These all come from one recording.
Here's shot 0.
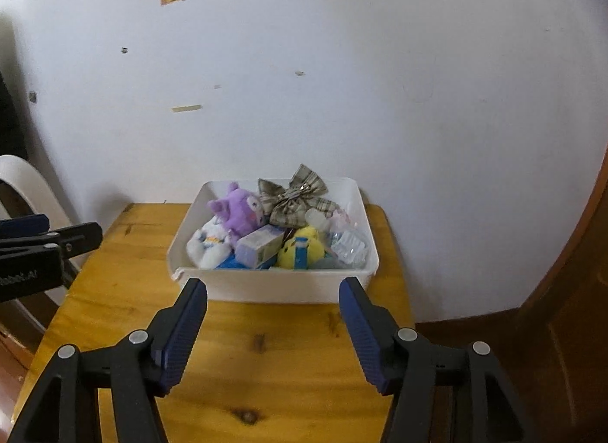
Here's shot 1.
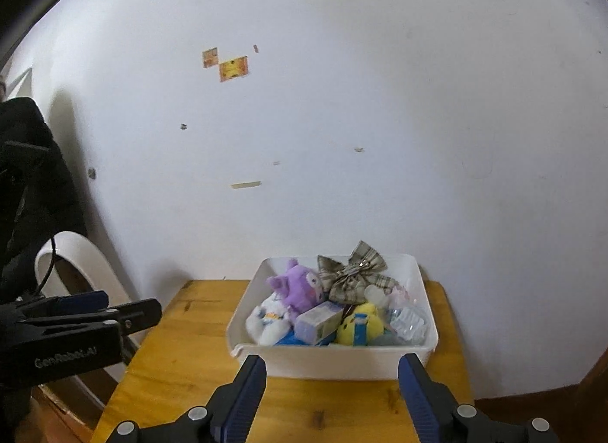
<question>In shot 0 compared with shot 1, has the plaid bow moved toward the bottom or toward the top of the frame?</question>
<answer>toward the top</answer>
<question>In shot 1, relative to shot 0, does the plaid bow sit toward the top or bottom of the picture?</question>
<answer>bottom</answer>
